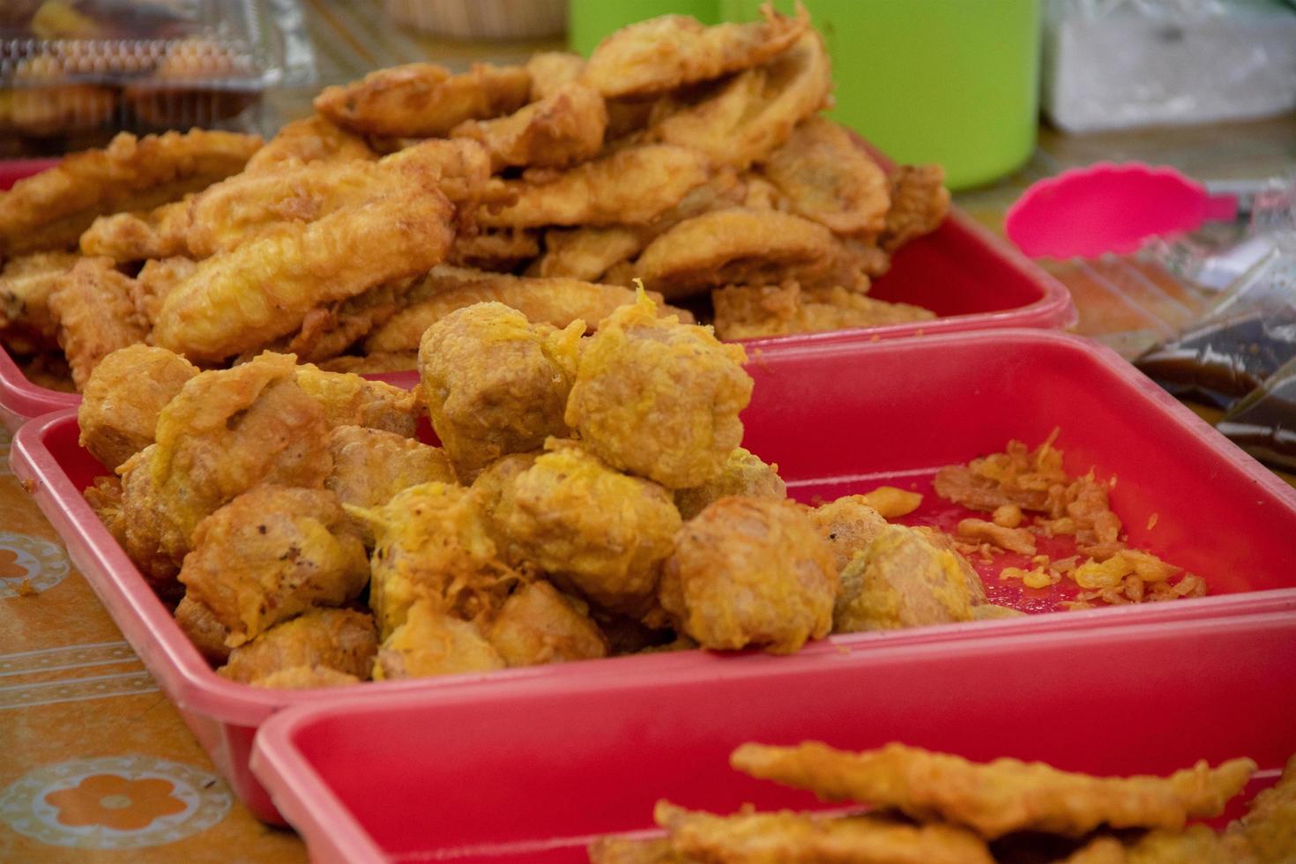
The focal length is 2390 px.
The pink plastic scoop @ (1110, 209) to the fried snack piece @ (998, 788), how far (meters)?
Approximately 0.533 metres

I want the one farther from the camera, the fried snack piece @ (998, 788) or the pink plastic scoop.
The pink plastic scoop

Guess how far pixel (400, 108) is from the lens. In meters, please.
Approximately 0.823 metres

How far is pixel (547, 258) from where the picture was taken (meters)?
Approximately 0.803 metres

is pixel (730, 577) nearer to camera compared to pixel (1099, 568)
Yes

